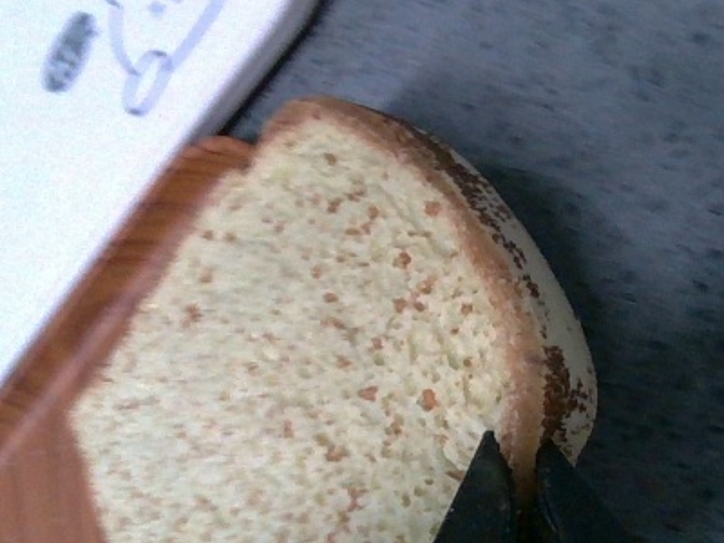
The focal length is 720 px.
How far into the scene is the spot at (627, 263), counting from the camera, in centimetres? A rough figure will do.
roughly 13cm
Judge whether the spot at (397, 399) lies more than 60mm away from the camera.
yes
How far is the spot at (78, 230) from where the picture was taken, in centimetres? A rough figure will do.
roughly 24cm
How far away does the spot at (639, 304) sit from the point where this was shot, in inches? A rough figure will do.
roughly 5in
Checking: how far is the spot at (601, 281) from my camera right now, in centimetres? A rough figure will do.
roughly 13cm
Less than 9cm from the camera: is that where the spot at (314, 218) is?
no
